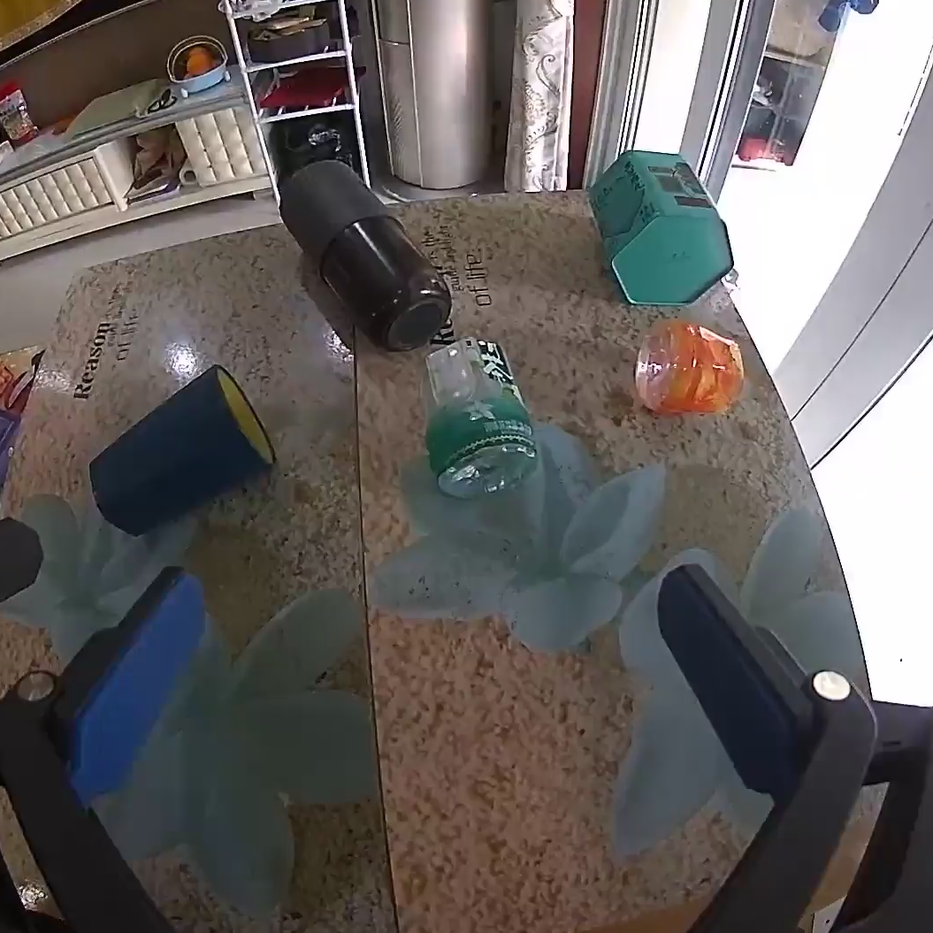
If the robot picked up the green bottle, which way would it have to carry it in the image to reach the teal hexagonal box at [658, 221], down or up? up
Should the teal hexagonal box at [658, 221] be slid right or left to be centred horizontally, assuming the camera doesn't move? left
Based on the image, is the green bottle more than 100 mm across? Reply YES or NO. NO
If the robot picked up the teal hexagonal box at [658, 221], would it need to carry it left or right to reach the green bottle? left
